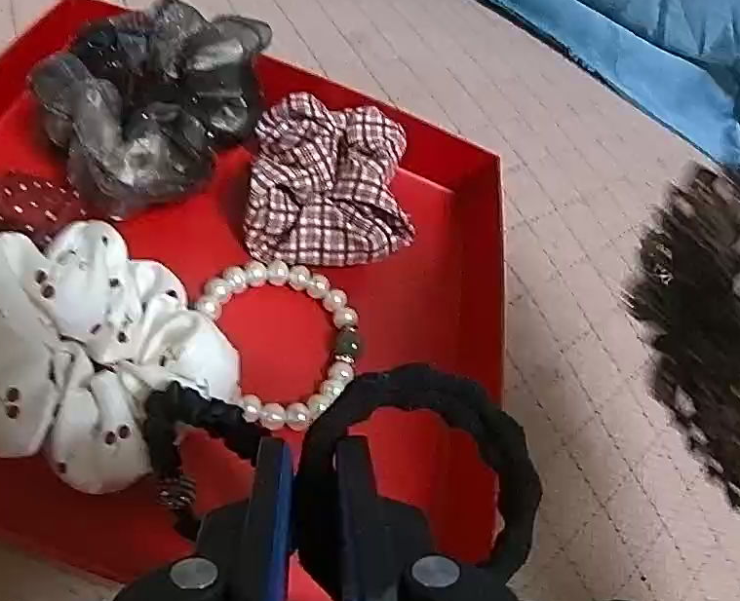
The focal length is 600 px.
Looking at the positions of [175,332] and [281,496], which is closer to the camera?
[281,496]

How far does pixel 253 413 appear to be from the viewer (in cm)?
19.7

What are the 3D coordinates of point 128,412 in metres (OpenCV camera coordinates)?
(-0.068, 0.032, 0.157)

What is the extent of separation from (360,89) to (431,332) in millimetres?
164

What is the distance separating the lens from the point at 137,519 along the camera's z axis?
167 mm

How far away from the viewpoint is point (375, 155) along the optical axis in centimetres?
25.8

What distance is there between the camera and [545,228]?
0.34m

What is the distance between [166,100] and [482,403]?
6.80 inches

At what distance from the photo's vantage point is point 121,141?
19.9 cm

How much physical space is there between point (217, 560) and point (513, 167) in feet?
1.05

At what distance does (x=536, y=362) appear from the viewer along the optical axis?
27.9cm

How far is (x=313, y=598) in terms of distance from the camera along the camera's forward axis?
17.8cm

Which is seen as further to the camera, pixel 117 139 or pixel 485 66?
pixel 485 66

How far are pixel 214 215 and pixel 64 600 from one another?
6.31 inches

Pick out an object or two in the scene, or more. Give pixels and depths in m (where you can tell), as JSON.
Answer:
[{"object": "red tray", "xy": [478, 272], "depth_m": 0.265}, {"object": "black hair tie", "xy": [439, 418]}]

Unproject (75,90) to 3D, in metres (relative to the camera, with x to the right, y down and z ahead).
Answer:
(-0.106, -0.077, 0.190)

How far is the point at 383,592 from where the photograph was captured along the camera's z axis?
0.247 ft

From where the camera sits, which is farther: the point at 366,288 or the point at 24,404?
the point at 366,288
